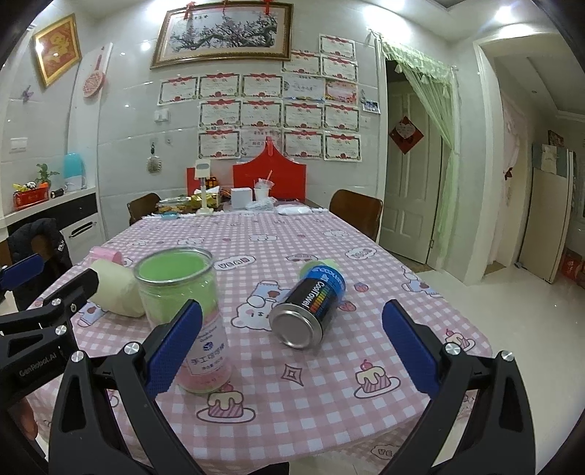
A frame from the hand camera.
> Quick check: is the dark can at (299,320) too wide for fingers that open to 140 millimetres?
No
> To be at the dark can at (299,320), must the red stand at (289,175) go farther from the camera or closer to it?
Closer
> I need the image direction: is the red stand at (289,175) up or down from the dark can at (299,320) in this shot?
Up
